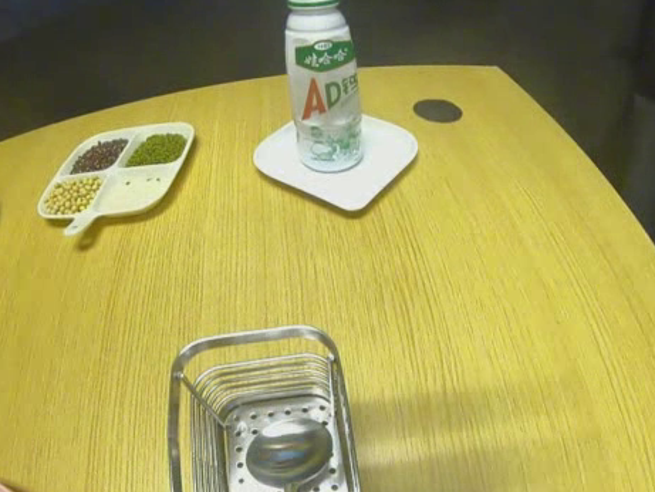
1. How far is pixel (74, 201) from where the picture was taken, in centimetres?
The camera is 43.6 cm from pixel (74, 201).
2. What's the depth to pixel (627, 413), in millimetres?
260 mm.
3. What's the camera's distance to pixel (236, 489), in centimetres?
Estimated at 22.2 cm.
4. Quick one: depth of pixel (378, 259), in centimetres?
It's 37.3 cm away.
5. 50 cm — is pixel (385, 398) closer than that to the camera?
yep
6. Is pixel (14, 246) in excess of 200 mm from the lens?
yep
